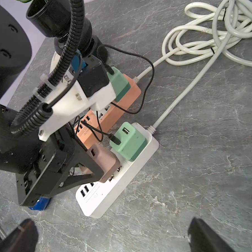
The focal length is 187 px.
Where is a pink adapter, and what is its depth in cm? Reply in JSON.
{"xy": [102, 161], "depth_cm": 24.8}
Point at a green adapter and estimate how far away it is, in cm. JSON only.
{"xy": [129, 141], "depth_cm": 25.7}
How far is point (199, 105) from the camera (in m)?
0.30
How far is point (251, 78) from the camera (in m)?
0.27
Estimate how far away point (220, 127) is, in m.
0.27
